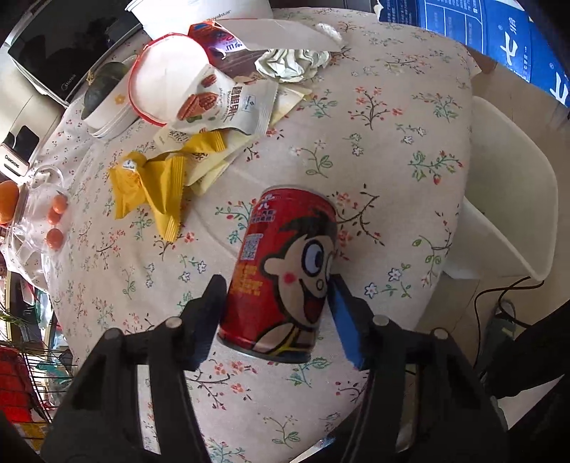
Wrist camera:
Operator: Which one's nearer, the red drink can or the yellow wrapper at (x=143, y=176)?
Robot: The red drink can
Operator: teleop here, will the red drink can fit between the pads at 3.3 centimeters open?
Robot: No
